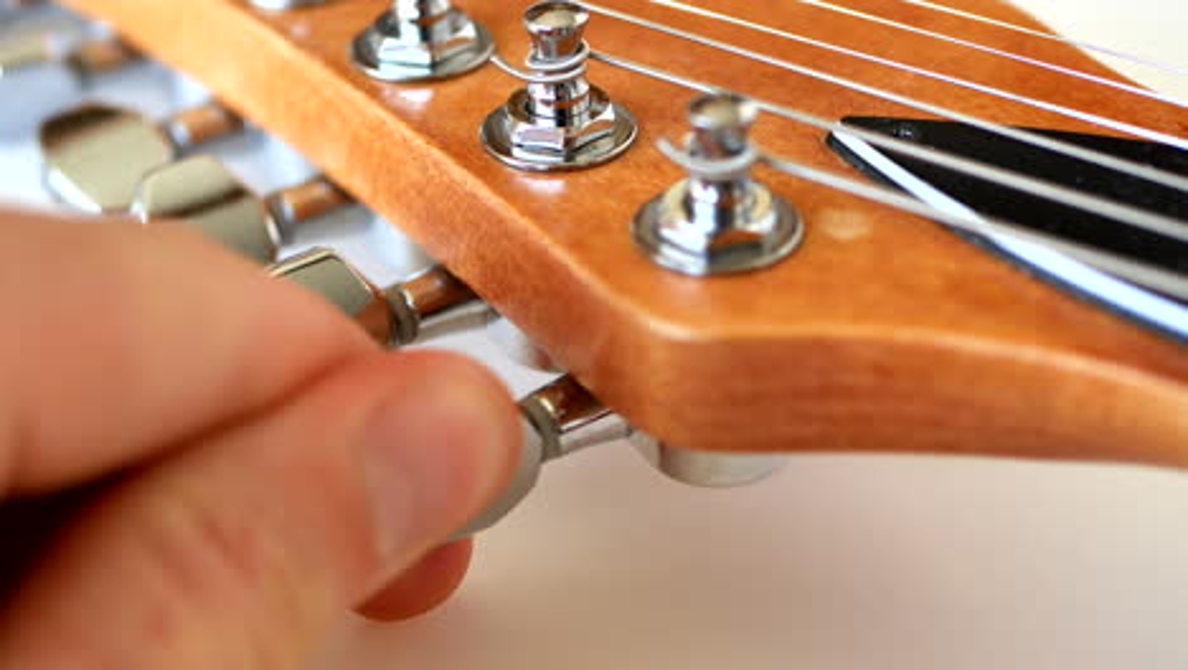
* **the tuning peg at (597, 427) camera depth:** 9 inches.
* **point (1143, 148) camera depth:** 9 inches.
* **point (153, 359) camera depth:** 7 inches.
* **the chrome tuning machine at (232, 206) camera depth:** 11 inches.
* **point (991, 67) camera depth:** 10 inches.
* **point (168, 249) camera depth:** 8 inches.
